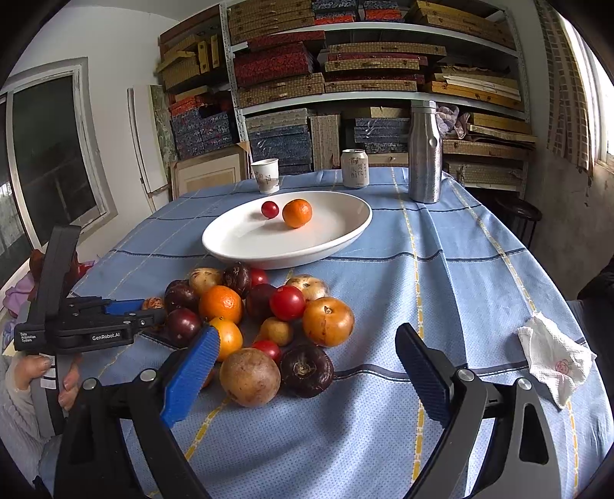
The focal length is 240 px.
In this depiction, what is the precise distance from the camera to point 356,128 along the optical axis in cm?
119.1

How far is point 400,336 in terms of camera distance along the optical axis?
103 millimetres

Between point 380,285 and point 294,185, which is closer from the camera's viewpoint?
point 380,285

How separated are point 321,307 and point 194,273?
0.16 meters

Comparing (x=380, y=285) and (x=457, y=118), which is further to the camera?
(x=457, y=118)

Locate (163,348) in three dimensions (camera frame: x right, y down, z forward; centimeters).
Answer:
(-15.5, 9.2, 20.5)

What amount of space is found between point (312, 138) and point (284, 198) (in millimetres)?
1059

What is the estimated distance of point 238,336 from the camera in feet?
0.62

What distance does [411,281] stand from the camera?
0.24 metres

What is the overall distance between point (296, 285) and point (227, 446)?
0.16 m

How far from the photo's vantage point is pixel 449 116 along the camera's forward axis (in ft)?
3.17

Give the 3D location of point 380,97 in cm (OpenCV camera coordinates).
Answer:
(40.3, -91.8, 104.2)

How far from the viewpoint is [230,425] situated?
0.447ft

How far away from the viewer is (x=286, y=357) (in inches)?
6.70

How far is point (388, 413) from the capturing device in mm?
135

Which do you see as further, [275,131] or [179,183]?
[179,183]

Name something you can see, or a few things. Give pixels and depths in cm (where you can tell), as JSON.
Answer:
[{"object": "brown fruit", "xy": [250, 376], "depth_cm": 13.7}, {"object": "crumpled tissue", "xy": [553, 361]}]

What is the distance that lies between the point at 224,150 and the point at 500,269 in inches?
60.52
